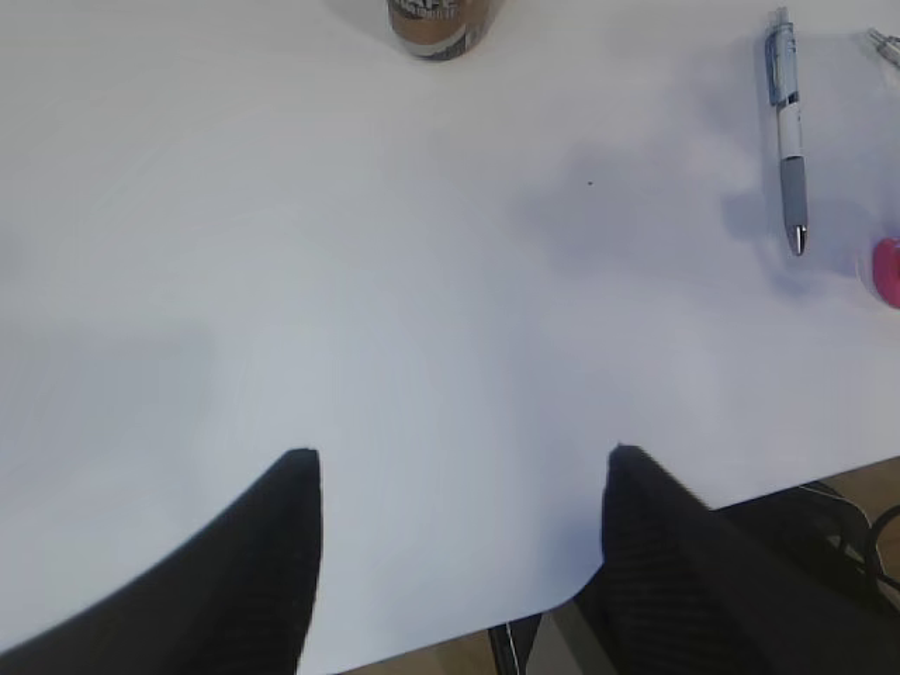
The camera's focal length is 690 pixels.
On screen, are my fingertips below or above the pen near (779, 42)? below
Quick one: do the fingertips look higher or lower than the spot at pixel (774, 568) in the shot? higher
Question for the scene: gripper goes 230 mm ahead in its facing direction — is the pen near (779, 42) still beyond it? yes
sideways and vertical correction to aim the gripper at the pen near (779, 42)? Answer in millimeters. right: 186, up: 75
